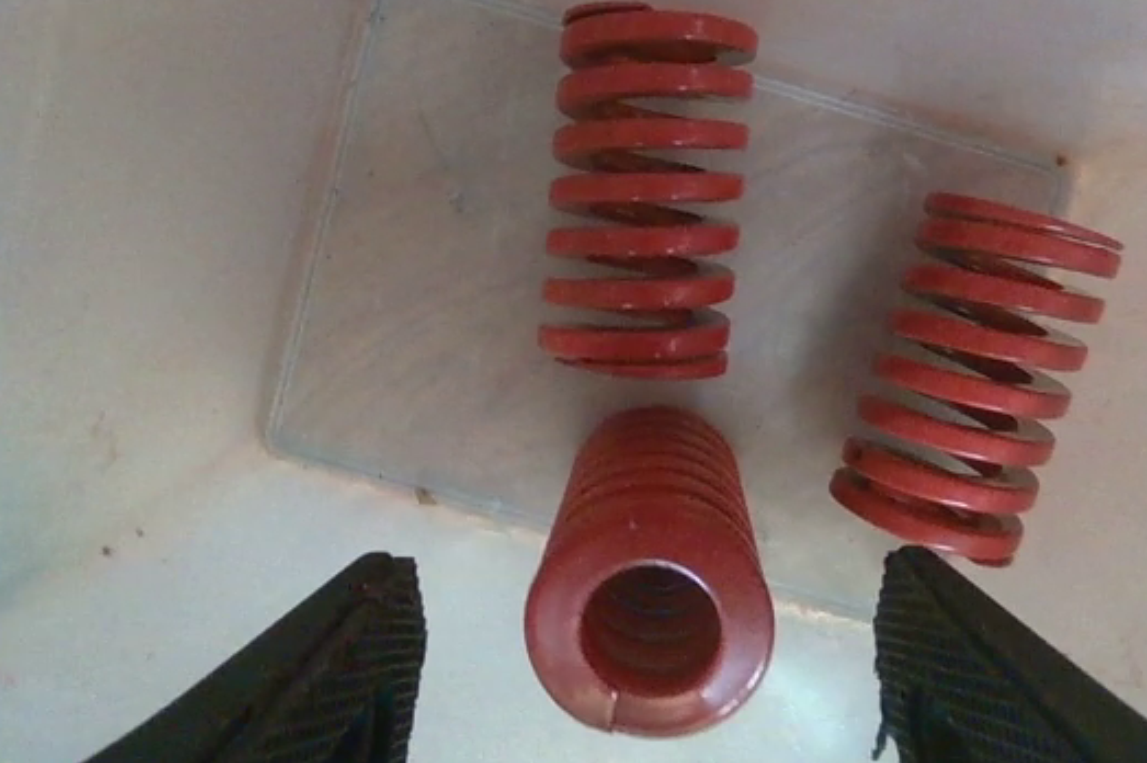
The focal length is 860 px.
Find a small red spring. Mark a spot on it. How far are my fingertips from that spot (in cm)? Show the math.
Where the fingertips would meet: pixel (652, 592), depth ≈ 9.6 cm
Small red spring: pixel (648, 610), depth ≈ 10.8 cm
Forward = object depth − fingertip depth = 10.8 − 9.6 = 1.2 cm
Right of the fingertips ≈ 0.0 cm
Down from the fingertips ≈ 0.7 cm
Straight-line distance = √(forward² + right² + down²) = √(1.2² + 0.0² + 0.7²) = 1.4 cm
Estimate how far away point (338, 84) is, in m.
0.147
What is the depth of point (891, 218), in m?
0.150
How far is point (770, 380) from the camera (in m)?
0.153
